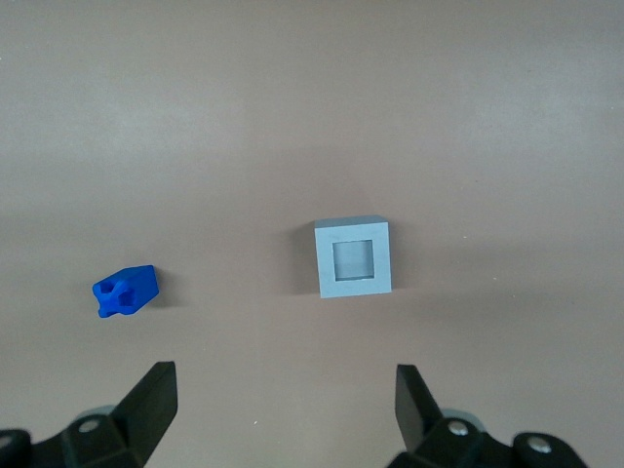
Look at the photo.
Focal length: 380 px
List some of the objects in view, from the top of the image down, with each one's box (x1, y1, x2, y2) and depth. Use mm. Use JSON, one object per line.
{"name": "blue plastic block", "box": [315, 215, 392, 298], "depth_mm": 476}
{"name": "blue plastic block", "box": [93, 265, 159, 318], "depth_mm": 479}

